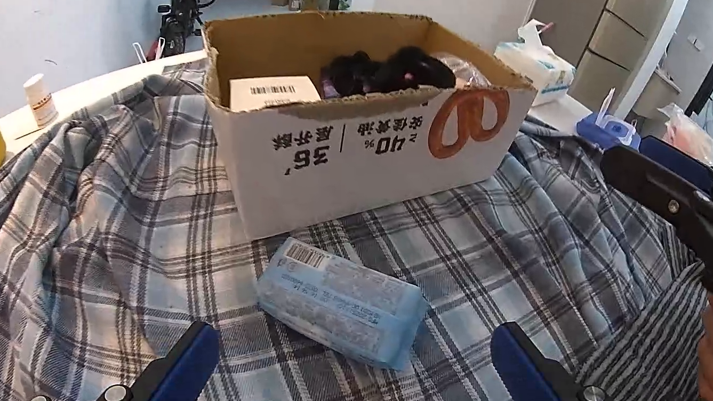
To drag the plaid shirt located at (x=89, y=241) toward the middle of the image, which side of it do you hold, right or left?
Right
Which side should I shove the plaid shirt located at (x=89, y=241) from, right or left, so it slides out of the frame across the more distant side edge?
Left
